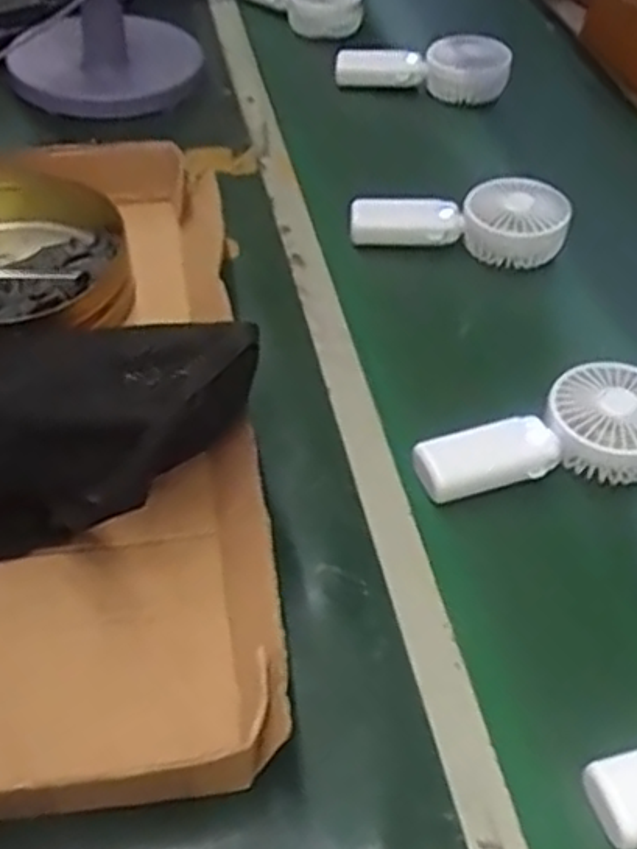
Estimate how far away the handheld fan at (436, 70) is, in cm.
102.8
